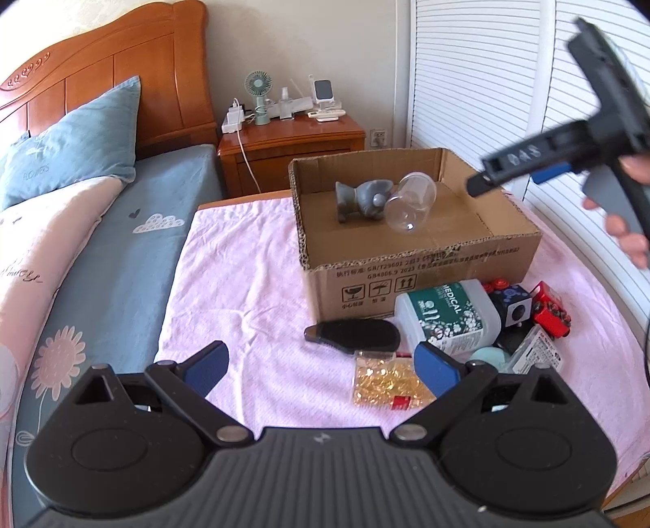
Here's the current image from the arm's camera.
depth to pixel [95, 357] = 0.35 m
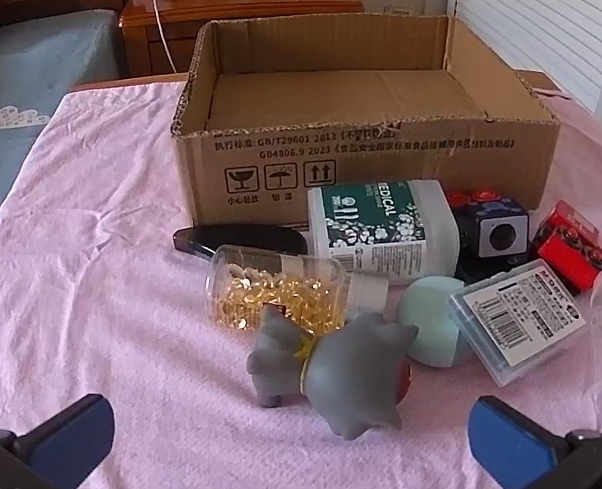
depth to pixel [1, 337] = 0.30 m
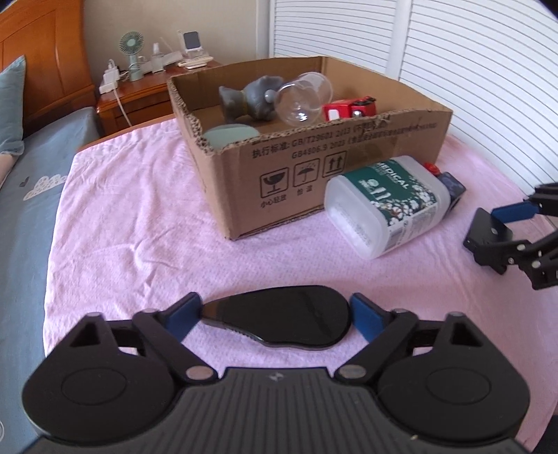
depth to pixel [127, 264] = 0.17 m
